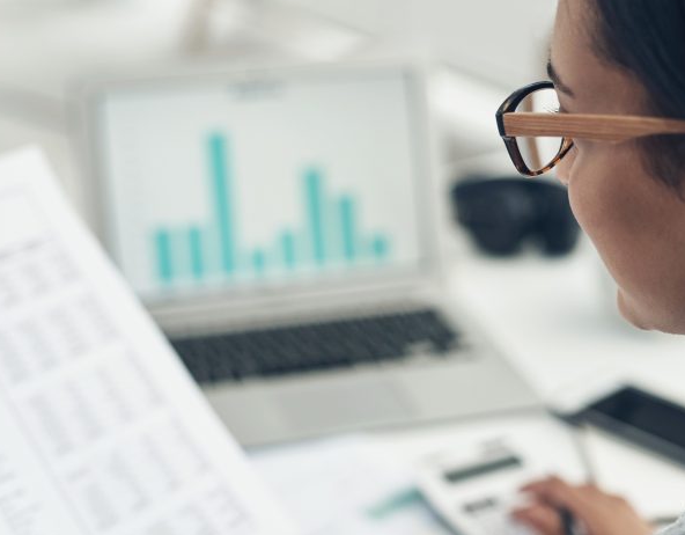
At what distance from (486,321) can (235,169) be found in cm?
36

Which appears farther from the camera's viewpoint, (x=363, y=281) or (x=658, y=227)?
(x=363, y=281)

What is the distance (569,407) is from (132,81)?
0.59m

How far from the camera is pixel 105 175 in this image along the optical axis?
55.4 inches

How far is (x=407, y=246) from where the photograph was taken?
1.49 m

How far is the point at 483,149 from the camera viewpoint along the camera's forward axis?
214cm

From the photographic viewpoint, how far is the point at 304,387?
4.38 ft

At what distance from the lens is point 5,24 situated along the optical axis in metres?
4.61

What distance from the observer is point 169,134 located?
142 centimetres

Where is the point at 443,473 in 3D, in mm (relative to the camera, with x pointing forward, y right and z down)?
(1167, 93, 189)

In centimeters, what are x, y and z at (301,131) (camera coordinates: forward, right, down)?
(146, -5, -15)

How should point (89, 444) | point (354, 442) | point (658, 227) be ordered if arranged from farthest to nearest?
point (354, 442)
point (89, 444)
point (658, 227)

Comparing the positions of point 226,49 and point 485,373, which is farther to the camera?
point 226,49

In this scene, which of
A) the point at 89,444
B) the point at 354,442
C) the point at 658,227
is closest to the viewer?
the point at 658,227

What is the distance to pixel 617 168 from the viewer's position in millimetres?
655

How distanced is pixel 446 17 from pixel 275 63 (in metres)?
0.96

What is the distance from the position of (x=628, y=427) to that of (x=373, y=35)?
1.55 m

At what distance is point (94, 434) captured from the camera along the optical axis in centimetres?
95

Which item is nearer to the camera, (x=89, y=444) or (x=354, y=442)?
(x=89, y=444)

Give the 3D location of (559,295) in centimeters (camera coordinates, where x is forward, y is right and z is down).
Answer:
(161, 27, 4)

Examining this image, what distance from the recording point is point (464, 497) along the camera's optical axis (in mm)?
1136

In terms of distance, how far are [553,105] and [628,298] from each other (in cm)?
15

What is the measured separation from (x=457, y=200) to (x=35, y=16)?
3366 mm
